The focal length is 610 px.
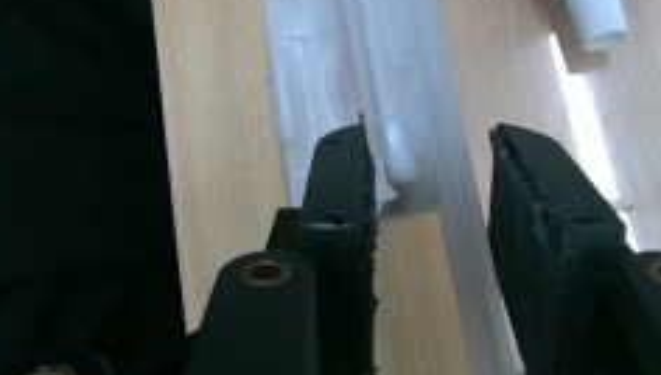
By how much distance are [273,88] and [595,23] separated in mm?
94

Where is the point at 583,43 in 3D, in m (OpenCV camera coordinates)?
(0.073, -0.041, 0.167)

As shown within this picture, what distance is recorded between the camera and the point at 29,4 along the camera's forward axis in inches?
9.58

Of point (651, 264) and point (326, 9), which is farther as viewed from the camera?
point (326, 9)

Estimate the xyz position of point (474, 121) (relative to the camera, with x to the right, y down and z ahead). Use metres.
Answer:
(0.045, -0.020, 0.184)

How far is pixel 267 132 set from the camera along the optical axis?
0.199 m

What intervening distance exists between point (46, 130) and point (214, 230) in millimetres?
80

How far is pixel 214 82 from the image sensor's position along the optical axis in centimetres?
20.5

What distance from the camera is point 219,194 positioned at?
19.9 centimetres

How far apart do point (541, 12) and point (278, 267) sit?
0.487ft

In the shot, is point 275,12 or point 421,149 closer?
point 421,149

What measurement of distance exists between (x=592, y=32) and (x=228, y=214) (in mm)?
123

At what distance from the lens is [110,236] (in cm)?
23.1

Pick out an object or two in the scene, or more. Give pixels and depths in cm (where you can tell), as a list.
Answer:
- thin wall (457,205): 8.1 cm
- white latch (348,37)

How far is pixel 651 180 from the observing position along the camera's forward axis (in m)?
0.172

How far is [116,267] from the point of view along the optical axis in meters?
0.231

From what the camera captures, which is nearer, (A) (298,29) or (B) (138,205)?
(A) (298,29)

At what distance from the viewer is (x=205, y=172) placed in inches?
7.93
